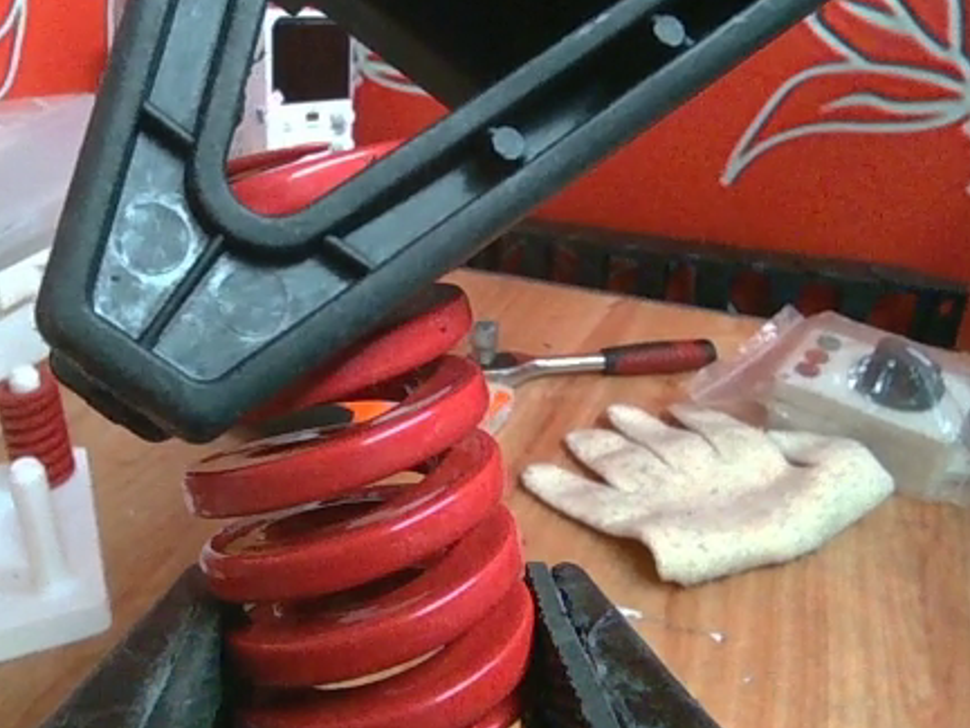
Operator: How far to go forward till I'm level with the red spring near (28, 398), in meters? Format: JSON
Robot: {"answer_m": 0.27}
